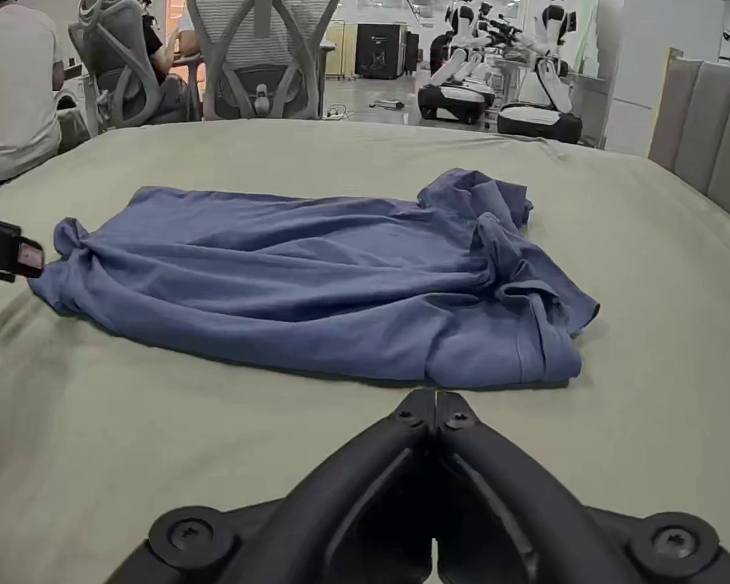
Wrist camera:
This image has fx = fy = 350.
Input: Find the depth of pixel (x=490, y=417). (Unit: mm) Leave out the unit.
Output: 215
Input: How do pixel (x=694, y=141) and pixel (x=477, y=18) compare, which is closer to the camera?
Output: pixel (x=694, y=141)
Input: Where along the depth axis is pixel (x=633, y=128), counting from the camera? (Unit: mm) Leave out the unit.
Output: 2063
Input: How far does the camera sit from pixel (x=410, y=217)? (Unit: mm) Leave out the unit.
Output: 424
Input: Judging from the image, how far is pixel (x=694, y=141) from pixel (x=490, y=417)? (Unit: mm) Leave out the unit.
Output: 908
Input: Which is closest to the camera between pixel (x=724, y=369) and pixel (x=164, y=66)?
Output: pixel (x=724, y=369)
